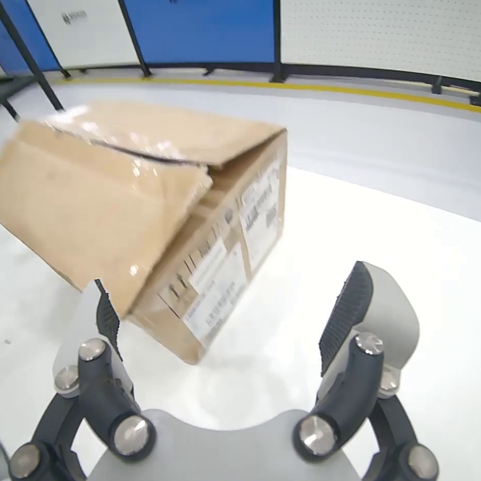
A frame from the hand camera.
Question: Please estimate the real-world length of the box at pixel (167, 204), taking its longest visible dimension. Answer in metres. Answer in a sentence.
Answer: The object referred to as the box at pixel (167, 204) is roughly 0.315 meters long.

